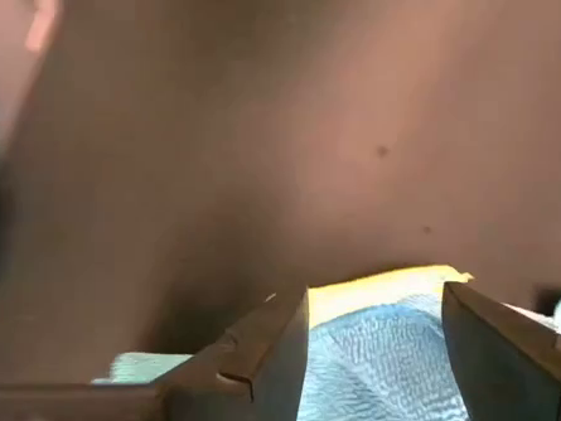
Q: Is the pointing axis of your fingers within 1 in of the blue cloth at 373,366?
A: no
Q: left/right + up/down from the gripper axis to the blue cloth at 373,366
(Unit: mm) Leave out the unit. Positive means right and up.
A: [3, -53]
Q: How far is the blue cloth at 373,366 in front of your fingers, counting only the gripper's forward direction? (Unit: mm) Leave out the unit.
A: 39
